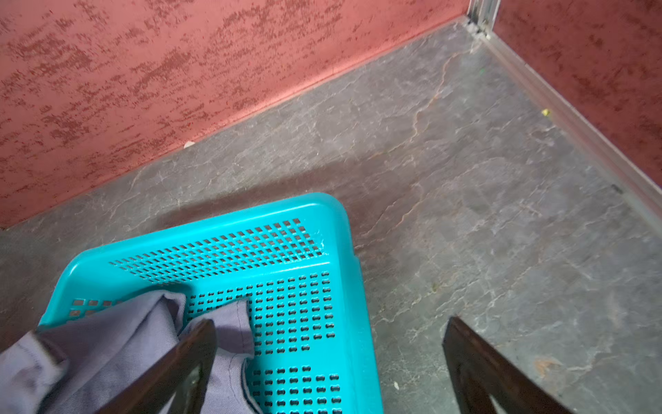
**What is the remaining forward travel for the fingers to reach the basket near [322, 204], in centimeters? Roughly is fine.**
14 cm

